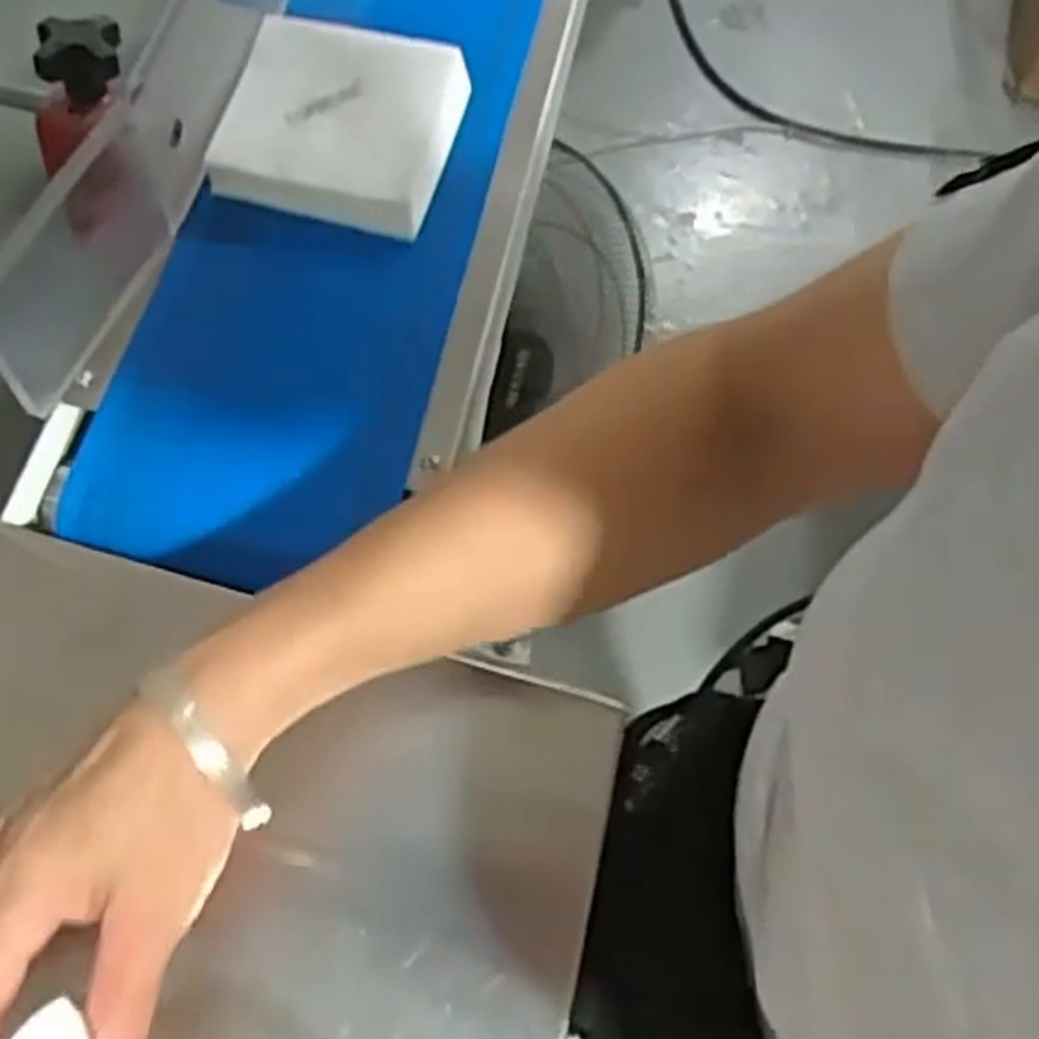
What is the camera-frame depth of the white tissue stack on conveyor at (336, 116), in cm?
58.6
